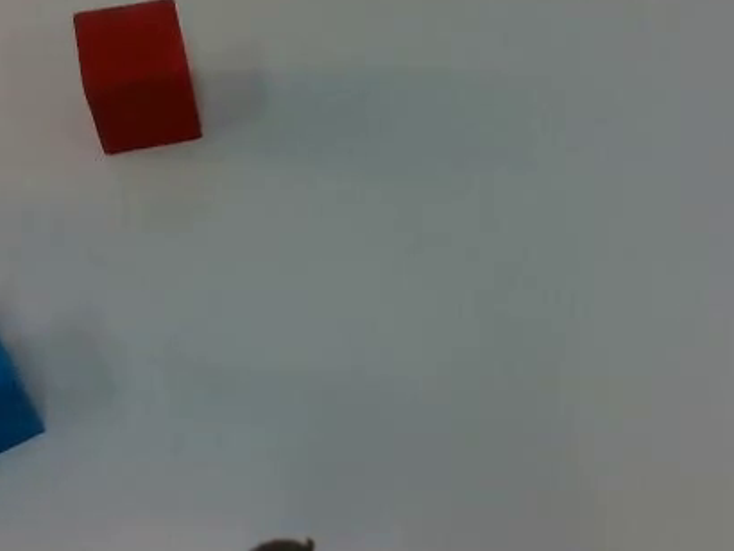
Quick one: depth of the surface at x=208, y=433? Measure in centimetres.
Roughly 44.8 cm.
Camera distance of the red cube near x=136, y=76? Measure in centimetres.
Roughly 49.8 cm.
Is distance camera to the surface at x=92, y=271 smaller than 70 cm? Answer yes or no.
Yes.
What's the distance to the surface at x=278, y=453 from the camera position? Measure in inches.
Roughly 17.4 in.
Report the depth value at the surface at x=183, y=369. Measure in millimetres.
Roughly 465 mm.
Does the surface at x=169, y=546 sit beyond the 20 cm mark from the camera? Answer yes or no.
Yes.
